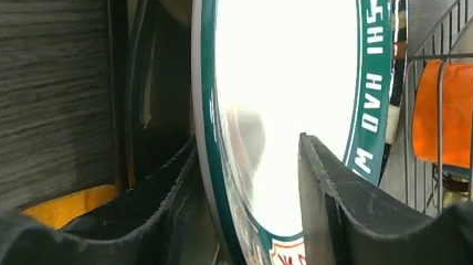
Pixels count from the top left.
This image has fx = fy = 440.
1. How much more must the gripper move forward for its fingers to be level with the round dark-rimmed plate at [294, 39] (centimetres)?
5.7 centimetres more.
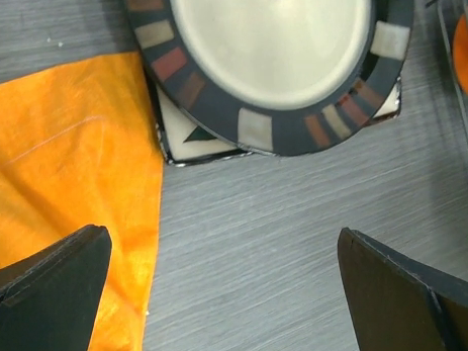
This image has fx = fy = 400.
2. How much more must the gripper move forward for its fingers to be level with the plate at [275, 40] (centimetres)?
18.4 centimetres more.
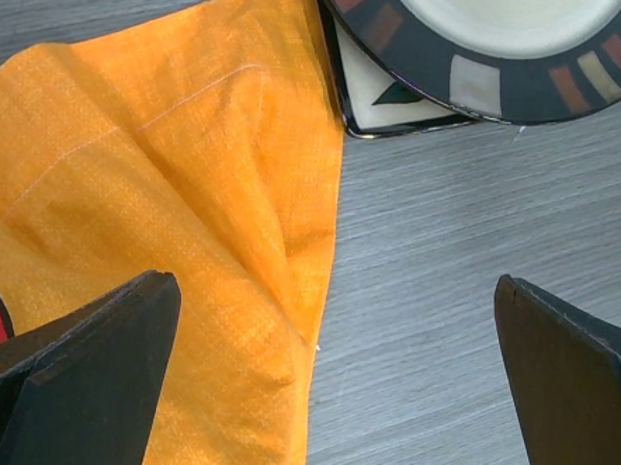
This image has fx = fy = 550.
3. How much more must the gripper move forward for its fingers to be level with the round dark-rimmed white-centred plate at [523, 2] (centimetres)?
17.5 centimetres more.
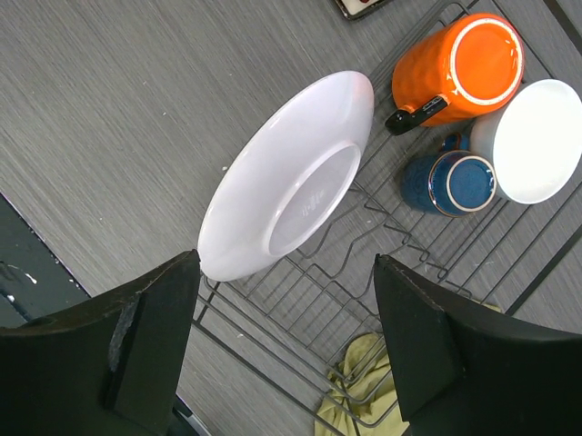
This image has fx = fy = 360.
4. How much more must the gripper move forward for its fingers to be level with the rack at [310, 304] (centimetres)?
10.1 centimetres more.
